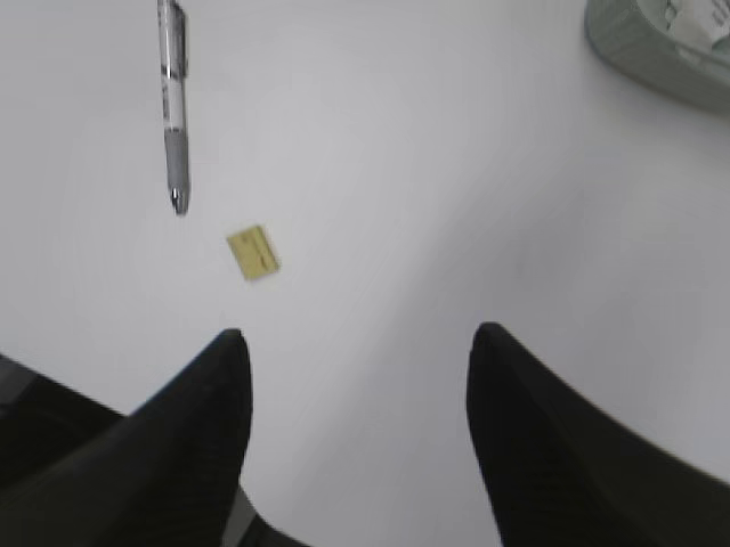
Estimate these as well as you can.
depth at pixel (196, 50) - 34.7 centimeters.
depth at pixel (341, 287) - 36.3 centimeters.
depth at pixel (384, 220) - 35.9 centimeters.
